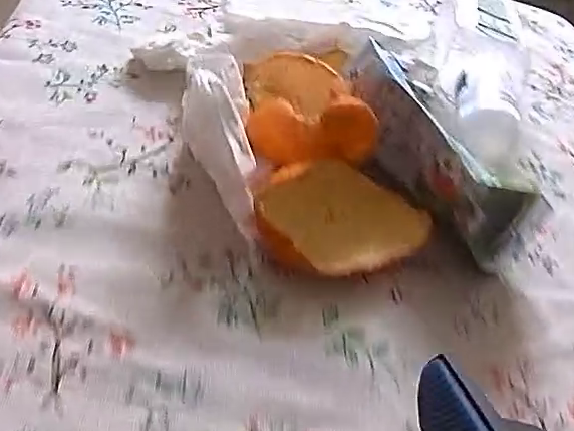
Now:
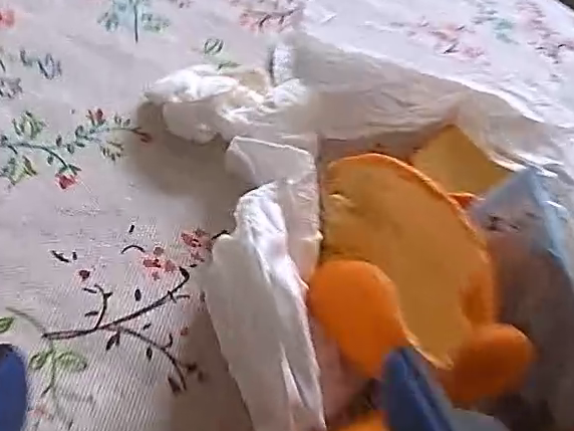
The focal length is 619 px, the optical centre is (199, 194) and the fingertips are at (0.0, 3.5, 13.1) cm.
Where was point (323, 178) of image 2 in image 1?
[245, 73]
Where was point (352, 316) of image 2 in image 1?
[271, 131]
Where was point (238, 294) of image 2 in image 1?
[198, 114]
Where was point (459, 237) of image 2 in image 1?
[327, 77]
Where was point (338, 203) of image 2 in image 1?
[257, 86]
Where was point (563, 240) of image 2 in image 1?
[401, 75]
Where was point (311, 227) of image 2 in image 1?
[240, 95]
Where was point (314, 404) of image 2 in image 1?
[250, 160]
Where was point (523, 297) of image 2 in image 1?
[384, 112]
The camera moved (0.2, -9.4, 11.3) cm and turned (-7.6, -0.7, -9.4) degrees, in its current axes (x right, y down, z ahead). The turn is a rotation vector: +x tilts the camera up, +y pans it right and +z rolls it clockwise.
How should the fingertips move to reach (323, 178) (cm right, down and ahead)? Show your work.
In image 1: (245, 73)
Lens distortion: small
Without the rotation = (245, 73) rotated by (7.6, 0.7, 9.4) degrees = (281, -5)
Parallax in y = -5 − 178 = -183 px
Pixels from centre = -5 − 194 = -199 px
Depth = (focal length × move down − pixels from centre × move ahead) ÷ parallax = (619 × (-9.4) − (-199) × 11.3) ÷ (-183) = (-5818.6 − (-2248.7)) ÷ (-183) = -3569.9 ÷ (-183) = 19.5 cm
Right of the camera = (x − centre x) × depth ÷ focal length = (323 − 199) × 19.5 ÷ 619 = 3.9 cm
Down from the camera = (y − centre y) × depth ÷ focal length = (178 − 194) × 19.5 ÷ 619 = -0.5 cm
Offset = (right, down, depth) − fingertips = (3.9, -0.5, 19.5) − (0.0, 3.5, 13.1) = (3.9, -4.0, 6.4) cm
Is that point where the fingertips would close? no
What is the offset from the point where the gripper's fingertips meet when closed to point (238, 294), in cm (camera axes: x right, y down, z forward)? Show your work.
In image 1: (198, 114)
Lens distortion: small
Without the rotation = (198, 114) rotated by (7.6, 0.7, 9.4) degrees = (226, 30)
Parallax in y = 30 − 294 = -264 px
Pixels from centre = 30 − 194 = -164 px
Depth = (focal length × move down − pixels from centre × move ahead) ÷ parallax = (619 × (-9.4) − (-164) × 11.3) ÷ (-264) = (-5818.6 − (-1853.2)) ÷ (-264) = -3965.4 ÷ (-264) = 15.0 cm
Right of the camera = (x − centre x) × depth ÷ focal length = (238 − 199) × 15.0 ÷ 619 = 0.9 cm
Down from the camera = (y − centre y) × depth ÷ focal length = (294 − 194) × 15.0 ÷ 619 = 2.4 cm
Offset = (right, down, depth) − fingertips = (0.9, 2.4, 15.0) − (0.0, 3.5, 13.1) = (0.9, -1.1, 1.9) cm
Is that point where the fingertips would close? no
